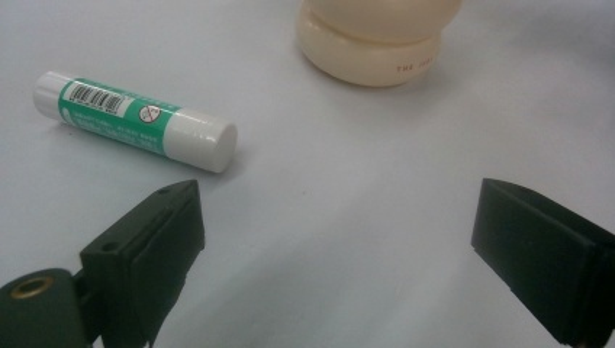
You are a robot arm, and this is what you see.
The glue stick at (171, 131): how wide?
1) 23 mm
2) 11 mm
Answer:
1)
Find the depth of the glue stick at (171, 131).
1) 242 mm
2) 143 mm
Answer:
2)
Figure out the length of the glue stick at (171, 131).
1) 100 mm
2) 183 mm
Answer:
1)
